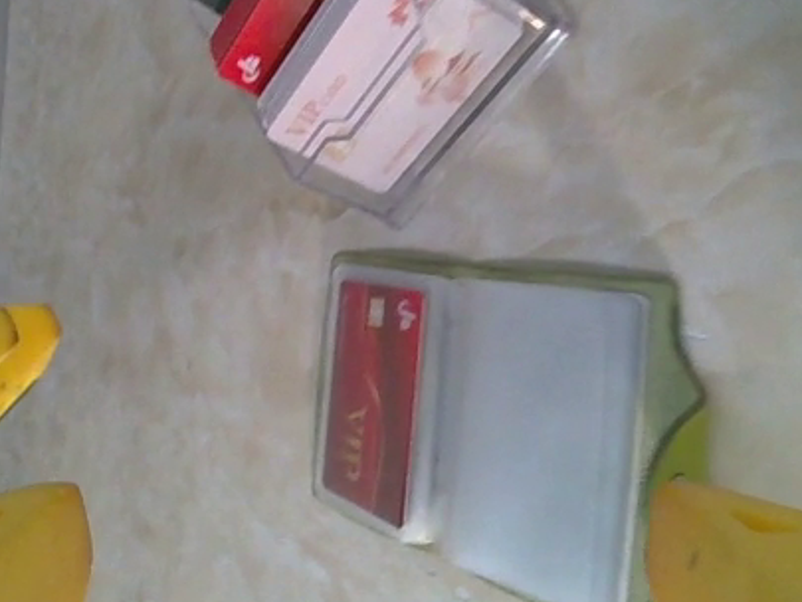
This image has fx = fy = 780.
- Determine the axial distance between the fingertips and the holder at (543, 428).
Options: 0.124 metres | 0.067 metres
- 0.124 metres
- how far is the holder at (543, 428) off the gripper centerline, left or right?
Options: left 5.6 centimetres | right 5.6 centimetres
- right 5.6 centimetres
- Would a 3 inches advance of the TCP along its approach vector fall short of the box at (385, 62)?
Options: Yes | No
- Yes
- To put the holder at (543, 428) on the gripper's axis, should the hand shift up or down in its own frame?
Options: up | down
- down
